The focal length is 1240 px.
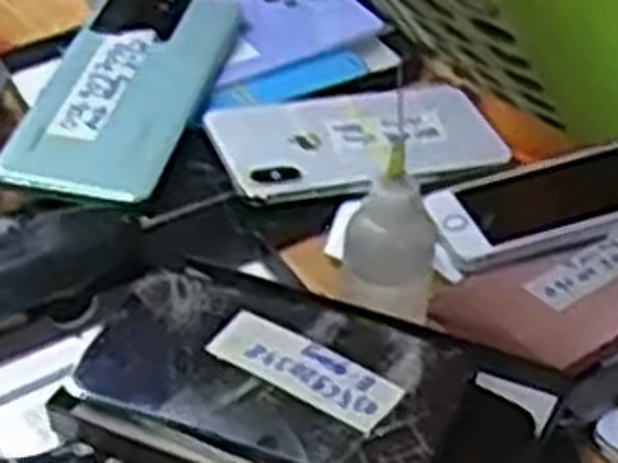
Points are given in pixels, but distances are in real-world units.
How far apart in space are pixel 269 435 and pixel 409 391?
53mm

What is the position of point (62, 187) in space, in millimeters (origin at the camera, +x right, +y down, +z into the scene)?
(-110, -20, 569)

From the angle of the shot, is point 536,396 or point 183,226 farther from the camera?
point 183,226

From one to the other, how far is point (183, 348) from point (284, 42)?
0.231 metres

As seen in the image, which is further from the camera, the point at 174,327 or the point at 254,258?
the point at 254,258

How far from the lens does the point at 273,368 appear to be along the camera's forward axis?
18.00 inches

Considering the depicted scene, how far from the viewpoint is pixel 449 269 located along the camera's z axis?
0.551 m

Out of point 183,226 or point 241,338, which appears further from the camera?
point 183,226

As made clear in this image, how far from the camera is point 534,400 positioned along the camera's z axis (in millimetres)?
445

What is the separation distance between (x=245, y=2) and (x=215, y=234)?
0.165 meters

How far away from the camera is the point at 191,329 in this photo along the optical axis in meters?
0.478

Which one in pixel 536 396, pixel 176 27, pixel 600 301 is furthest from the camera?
pixel 176 27

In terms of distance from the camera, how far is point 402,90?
620 mm

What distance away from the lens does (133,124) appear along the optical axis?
23.16 inches

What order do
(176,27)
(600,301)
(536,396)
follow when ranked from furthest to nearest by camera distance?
(176,27) > (600,301) > (536,396)

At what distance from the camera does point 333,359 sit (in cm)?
45.8

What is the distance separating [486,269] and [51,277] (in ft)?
0.607

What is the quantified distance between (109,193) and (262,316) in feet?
0.388

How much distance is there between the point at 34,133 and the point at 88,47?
0.207ft

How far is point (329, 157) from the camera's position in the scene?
577 mm

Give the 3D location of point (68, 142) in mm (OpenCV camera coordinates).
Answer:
(-110, -41, 582)

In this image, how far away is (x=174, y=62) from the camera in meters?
0.621

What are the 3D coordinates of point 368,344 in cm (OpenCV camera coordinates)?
(2.2, 4.2, 46.1)
